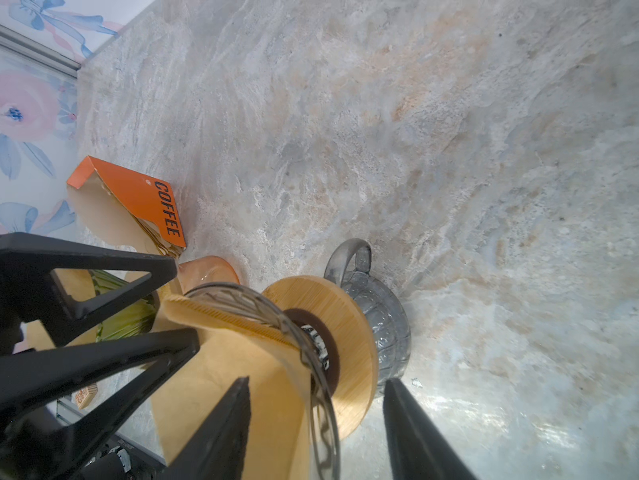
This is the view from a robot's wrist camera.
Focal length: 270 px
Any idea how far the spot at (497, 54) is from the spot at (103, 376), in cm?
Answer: 32.5 cm
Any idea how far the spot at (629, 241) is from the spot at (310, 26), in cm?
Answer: 34.5 cm
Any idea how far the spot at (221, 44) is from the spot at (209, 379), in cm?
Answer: 42.0 cm
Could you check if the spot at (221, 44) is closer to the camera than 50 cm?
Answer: Yep
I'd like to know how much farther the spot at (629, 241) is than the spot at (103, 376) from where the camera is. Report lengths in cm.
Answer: 7.4 cm
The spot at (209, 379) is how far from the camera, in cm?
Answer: 14.0 cm
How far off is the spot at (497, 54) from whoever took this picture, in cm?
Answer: 22.2 cm
